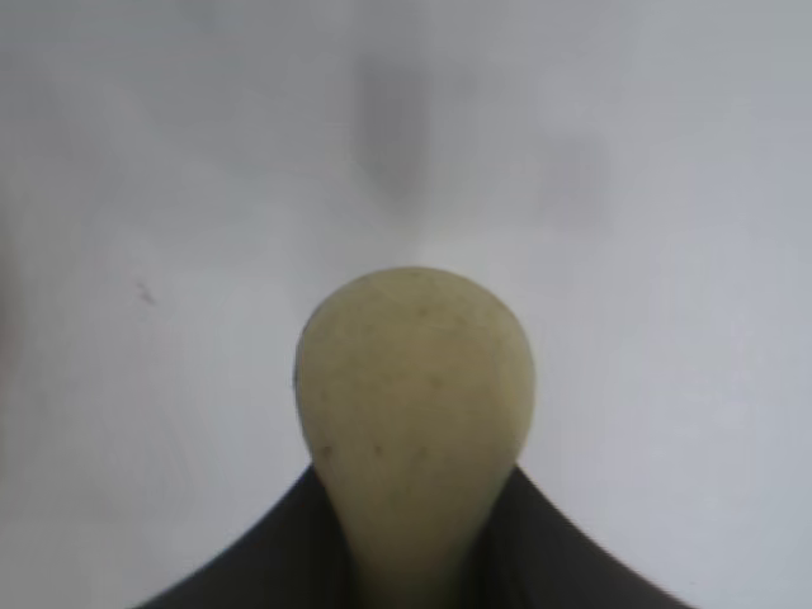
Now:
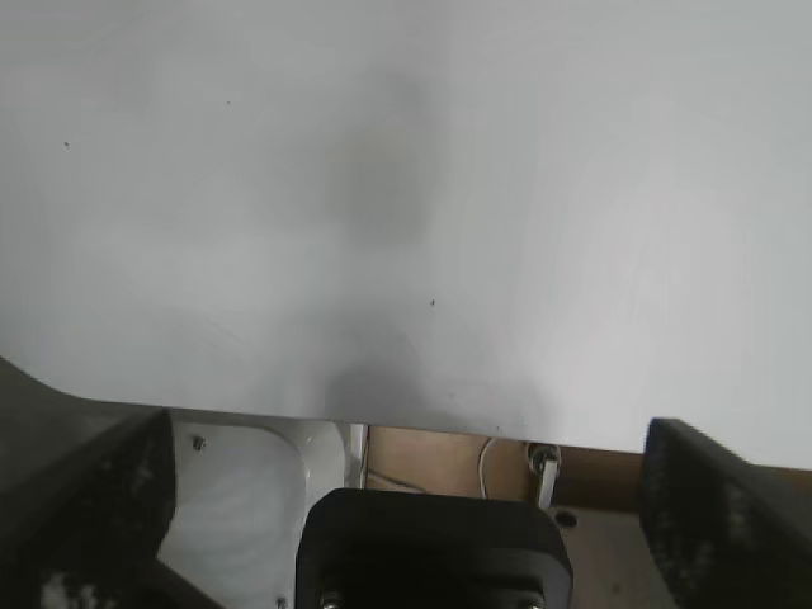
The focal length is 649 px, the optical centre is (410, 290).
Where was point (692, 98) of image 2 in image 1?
out of view
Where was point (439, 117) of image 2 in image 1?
out of view
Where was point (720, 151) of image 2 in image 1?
out of view
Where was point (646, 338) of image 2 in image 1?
out of view
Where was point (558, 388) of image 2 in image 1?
out of view
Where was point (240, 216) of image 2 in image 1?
out of view
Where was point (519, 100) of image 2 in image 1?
out of view
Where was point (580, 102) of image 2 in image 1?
out of view
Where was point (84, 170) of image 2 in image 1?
out of view
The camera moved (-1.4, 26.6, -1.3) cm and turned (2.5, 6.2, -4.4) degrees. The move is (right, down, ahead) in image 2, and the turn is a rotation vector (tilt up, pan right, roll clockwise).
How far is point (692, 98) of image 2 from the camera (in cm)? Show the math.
Same point in image 1: out of view, so can't triangulate
Depth ≈ 21.7 cm
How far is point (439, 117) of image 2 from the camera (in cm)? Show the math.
Same point in image 1: out of view, so can't triangulate
Depth ≈ 22.0 cm
